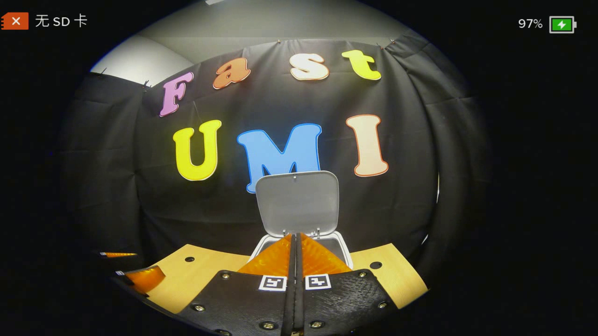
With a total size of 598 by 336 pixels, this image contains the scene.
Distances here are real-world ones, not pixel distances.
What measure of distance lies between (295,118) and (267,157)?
21.5 centimetres

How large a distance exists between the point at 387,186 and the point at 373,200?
98 mm

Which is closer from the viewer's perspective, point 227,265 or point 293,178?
point 293,178

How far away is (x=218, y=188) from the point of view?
60.1 centimetres

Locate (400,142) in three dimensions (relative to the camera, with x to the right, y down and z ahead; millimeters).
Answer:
(493, -159, 574)

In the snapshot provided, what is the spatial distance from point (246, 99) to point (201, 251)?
902 millimetres

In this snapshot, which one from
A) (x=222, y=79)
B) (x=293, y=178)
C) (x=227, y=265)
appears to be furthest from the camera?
(x=222, y=79)

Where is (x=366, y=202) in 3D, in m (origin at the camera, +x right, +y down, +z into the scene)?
(0.313, 0.157, 0.605)

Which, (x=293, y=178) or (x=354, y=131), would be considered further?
(x=354, y=131)

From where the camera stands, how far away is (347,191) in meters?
0.607

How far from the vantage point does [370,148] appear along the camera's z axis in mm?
591

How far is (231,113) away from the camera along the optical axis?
1.906 ft

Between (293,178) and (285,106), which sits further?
(285,106)

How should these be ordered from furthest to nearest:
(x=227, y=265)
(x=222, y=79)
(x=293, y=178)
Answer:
1. (x=222, y=79)
2. (x=227, y=265)
3. (x=293, y=178)

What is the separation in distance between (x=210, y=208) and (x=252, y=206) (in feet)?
0.724

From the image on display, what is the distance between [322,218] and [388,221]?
1.597ft

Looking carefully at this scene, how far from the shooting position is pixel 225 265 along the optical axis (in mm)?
483

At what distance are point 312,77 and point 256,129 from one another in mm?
390

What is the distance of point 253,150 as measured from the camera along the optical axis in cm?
59.5

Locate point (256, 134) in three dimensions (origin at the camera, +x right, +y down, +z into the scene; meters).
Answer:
(-0.169, -0.177, 0.590)

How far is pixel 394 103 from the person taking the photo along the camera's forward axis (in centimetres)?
56.3

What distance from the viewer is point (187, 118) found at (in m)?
0.550

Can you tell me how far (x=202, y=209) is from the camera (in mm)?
601
